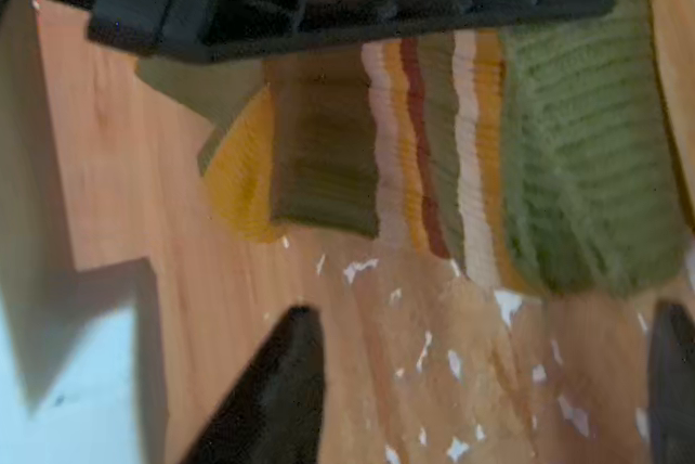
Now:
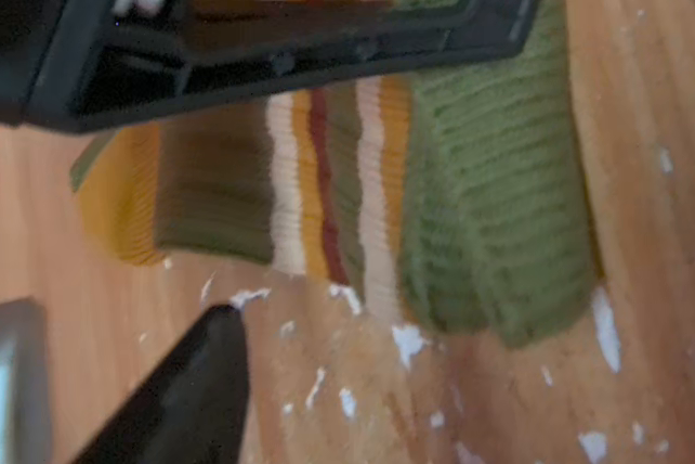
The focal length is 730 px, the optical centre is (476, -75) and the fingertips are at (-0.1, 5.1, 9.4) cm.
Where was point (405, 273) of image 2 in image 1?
[510, 235]
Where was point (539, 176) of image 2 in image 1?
[632, 133]
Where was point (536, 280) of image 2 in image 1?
[637, 231]
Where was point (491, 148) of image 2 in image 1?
[584, 106]
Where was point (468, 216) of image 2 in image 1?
[565, 170]
